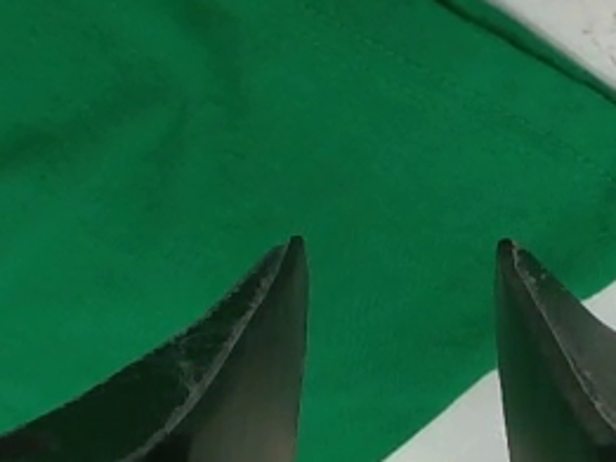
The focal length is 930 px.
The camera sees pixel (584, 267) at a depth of 202 mm.
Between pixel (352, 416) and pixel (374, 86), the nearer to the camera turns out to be pixel (374, 86).
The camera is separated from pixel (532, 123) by 185 mm.
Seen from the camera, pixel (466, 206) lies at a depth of 201 mm.
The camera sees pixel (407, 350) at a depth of 229 mm.
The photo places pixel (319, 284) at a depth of 222 mm.
